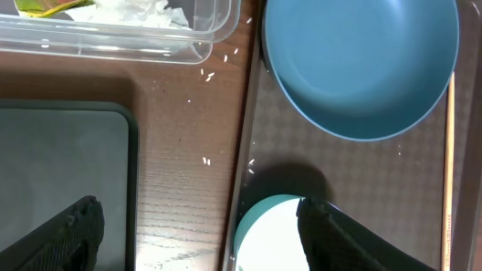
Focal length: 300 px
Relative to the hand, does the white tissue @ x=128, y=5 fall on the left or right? left
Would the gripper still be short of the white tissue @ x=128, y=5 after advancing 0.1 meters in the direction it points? yes
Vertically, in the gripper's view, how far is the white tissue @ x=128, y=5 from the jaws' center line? 0.042 meters up
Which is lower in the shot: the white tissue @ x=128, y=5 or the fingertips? the fingertips
